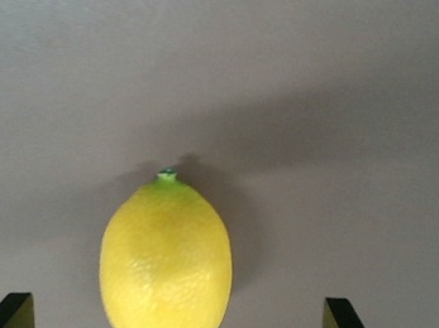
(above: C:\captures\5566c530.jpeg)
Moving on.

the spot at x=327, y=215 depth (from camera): 0.247 metres
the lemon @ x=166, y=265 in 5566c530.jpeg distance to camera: 0.204 metres
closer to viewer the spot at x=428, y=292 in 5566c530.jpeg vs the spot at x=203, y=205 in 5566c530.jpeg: The spot at x=203, y=205 in 5566c530.jpeg
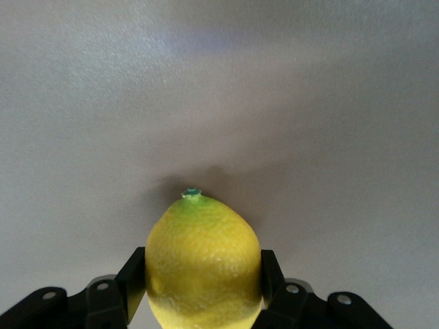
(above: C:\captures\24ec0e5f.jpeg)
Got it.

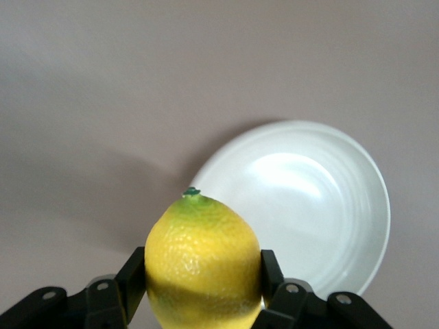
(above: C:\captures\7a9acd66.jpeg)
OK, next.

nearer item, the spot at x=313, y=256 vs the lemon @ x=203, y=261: The lemon @ x=203, y=261
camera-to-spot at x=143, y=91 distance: 0.195 metres
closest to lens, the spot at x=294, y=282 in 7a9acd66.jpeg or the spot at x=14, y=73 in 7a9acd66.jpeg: The spot at x=294, y=282 in 7a9acd66.jpeg
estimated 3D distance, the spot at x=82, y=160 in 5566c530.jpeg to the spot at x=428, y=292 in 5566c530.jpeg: 0.192 metres
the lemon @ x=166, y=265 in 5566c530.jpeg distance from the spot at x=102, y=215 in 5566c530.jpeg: 0.060 metres
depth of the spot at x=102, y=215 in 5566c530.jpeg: 0.248 metres
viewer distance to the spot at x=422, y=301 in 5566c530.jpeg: 0.266 metres
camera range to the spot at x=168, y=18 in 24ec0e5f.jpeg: 0.105 metres
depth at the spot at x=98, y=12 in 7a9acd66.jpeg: 0.182 metres
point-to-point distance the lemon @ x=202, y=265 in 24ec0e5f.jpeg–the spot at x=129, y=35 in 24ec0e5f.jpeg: 0.102 metres
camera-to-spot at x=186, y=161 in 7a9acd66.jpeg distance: 0.209 metres
